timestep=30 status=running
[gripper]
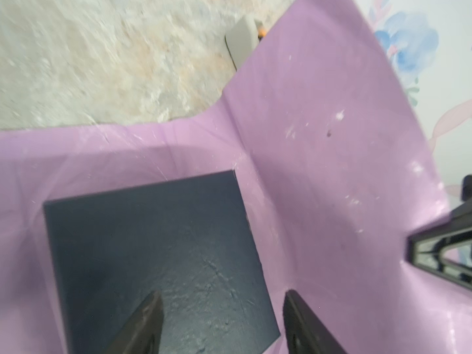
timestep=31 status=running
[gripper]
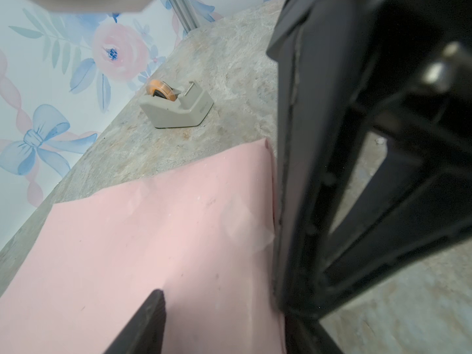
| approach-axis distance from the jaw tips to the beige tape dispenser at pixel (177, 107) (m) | 0.27 |
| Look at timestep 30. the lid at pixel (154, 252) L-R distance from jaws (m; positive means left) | +0.04 |
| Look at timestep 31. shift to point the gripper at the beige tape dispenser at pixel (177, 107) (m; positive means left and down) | (+0.07, -0.02) |
